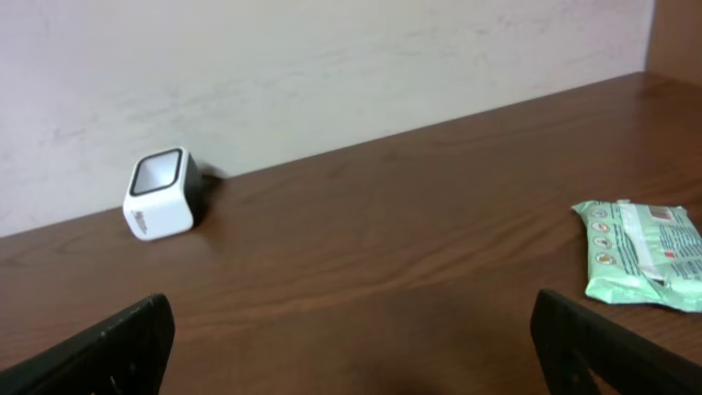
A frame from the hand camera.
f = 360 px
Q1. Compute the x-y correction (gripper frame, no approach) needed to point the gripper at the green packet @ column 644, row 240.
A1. right: 23.0 cm and down: 7.5 cm

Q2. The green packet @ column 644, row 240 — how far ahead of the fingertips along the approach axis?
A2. 16.6 cm

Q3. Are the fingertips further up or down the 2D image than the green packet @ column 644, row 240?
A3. down

